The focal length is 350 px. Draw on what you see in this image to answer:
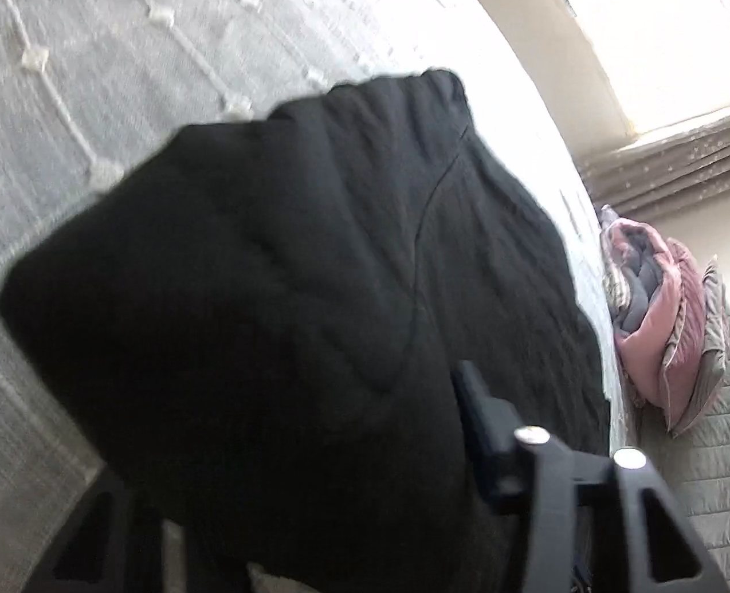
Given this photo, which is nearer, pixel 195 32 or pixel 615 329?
pixel 195 32

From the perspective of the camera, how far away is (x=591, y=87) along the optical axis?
5.162ft

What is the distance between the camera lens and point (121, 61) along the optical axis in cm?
10.1

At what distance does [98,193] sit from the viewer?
0.309 feet

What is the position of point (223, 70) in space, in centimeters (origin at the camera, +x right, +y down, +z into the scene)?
(-7.2, -11.1, 14.0)

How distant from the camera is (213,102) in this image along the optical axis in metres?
0.134

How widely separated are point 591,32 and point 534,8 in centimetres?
40.8

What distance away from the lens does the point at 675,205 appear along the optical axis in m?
1.657

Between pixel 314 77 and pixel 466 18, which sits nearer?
pixel 314 77

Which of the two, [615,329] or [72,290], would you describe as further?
[615,329]

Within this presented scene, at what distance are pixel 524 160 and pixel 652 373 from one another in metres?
0.878

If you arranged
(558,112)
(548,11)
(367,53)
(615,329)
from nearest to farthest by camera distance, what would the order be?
(367,53), (615,329), (548,11), (558,112)

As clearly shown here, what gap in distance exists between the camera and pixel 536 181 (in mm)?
521

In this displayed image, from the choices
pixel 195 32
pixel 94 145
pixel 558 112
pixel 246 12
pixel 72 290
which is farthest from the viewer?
pixel 558 112

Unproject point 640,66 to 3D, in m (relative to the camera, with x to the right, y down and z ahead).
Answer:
(1.766, -1.463, 1.379)

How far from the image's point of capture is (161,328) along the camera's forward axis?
6.2cm

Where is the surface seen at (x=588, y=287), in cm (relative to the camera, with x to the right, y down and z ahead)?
(49.5, -1.6, 67.3)

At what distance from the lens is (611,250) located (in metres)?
1.098

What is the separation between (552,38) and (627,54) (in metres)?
0.557

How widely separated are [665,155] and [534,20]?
3.837 feet

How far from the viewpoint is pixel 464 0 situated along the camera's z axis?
0.699 meters

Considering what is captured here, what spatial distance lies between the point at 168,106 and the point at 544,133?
0.981 meters

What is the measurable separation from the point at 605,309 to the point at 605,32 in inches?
75.78
